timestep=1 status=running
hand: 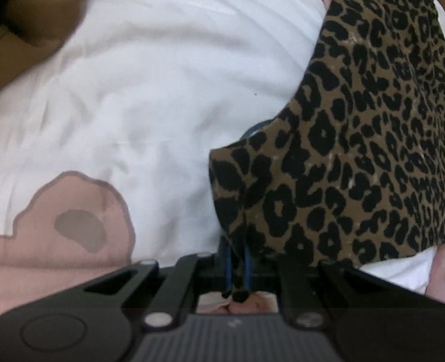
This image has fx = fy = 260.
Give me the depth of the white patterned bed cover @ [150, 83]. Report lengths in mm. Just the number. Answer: 131
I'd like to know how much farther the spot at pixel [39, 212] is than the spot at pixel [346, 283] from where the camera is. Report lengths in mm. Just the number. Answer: 35
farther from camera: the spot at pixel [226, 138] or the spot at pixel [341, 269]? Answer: spot at pixel [226, 138]
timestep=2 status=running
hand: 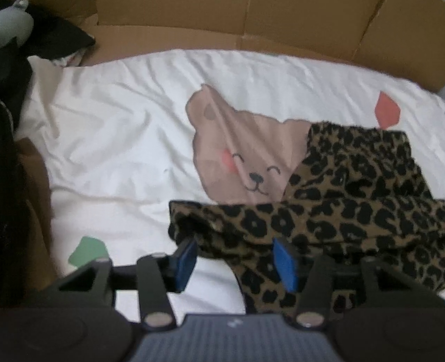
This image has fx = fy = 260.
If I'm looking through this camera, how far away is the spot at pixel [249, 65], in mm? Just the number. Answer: 348
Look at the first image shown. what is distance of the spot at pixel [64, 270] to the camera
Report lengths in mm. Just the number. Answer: 114
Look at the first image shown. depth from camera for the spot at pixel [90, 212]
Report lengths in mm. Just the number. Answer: 120
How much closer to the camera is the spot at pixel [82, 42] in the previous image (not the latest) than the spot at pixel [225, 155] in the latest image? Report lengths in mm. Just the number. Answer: 158
